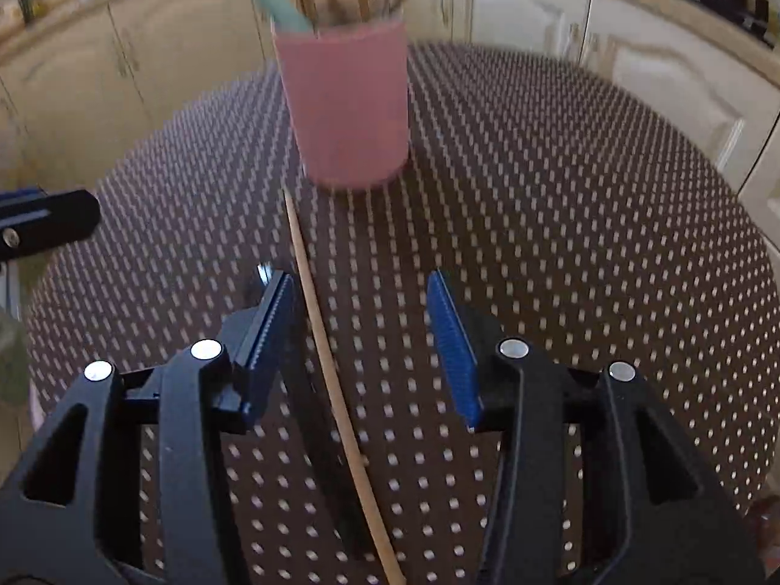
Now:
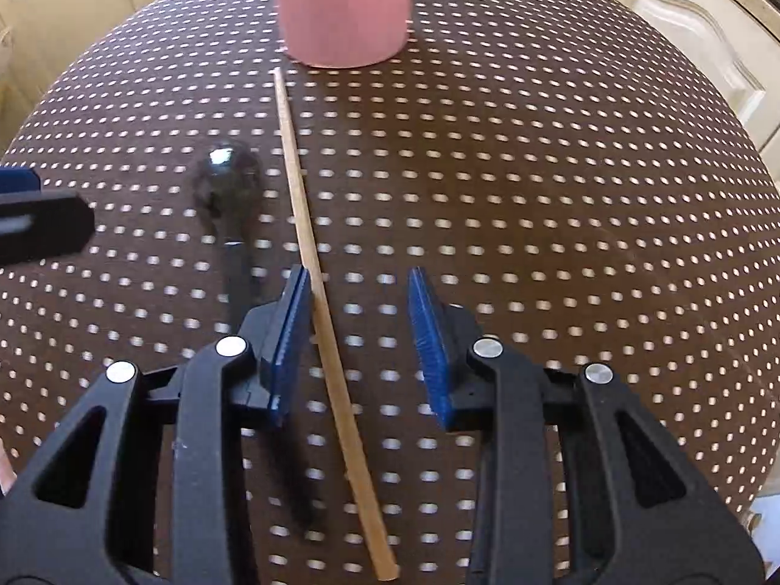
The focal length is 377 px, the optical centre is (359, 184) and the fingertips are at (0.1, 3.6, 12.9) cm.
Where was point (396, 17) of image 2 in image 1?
[398, 142]
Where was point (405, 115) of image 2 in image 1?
[413, 230]
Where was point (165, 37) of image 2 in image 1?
[186, 153]
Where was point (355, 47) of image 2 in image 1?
[363, 170]
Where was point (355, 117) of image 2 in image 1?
[368, 237]
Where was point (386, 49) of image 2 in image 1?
[391, 167]
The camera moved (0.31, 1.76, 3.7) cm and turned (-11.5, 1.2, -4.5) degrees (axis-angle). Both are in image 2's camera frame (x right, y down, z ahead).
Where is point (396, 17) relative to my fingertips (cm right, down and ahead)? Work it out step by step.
In image 1: (398, 142)
Lens distortion: too large to triangulate
Estimated depth ≈ 18.5 cm
Right of the camera ≈ 1.9 cm
Down from the camera ≈ -8.8 cm
Offset = (right, down, depth) − fingertips = (1.9, -8.8, 18.5) − (0.1, 3.6, 12.9) = (1.8, -12.4, 5.6) cm
Between the fingers? no
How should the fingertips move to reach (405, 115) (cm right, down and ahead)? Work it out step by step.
In image 1: (413, 230)
Lens distortion: small
Without the rotation = (413, 230) rotated by (11.5, -1.2, 4.5) degrees = (404, 158)
Parallax in y = 158 − 115 = 43 px
Pixels from centre = 158 − 184 = -26 px
Depth = (focal length × move down − pixels from centre × move ahead) ÷ parallax = (377 × 1.76 − (-26) × 3.7) ÷ 43 = (663.52 − (-96.2)) ÷ 43 = 759.72 ÷ 43 = 17.7 cm
Right of the camera = (x − centre x) × depth ÷ focal length = (405 − 359) × 17.7 ÷ 377 = 2.2 cm
Down from the camera = (y − centre y) × depth ÷ focal length = (115 − 184) × 17.7 ÷ 377 = -3.2 cm
Offset = (right, down, depth) − fingertips = (2.2, -3.2, 17.7) − (0.1, 3.6, 12.9) = (2.1, -6.8, 4.8) cm
Between the fingers? no
